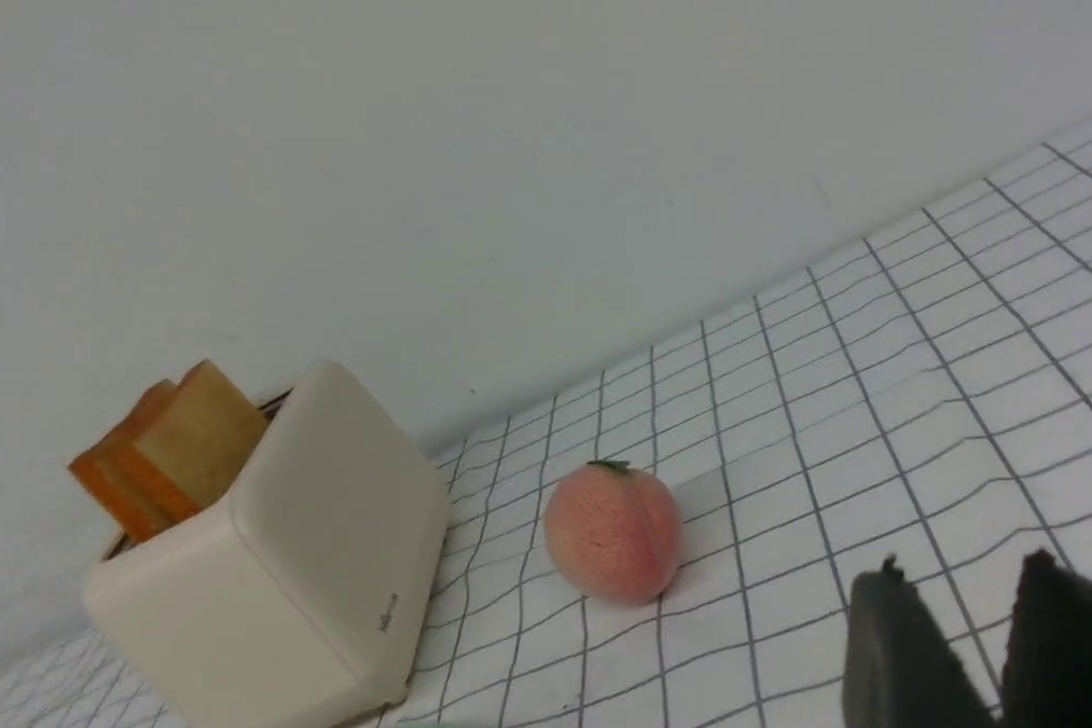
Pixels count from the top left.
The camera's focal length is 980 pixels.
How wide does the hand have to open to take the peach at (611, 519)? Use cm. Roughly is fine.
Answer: 7 cm.
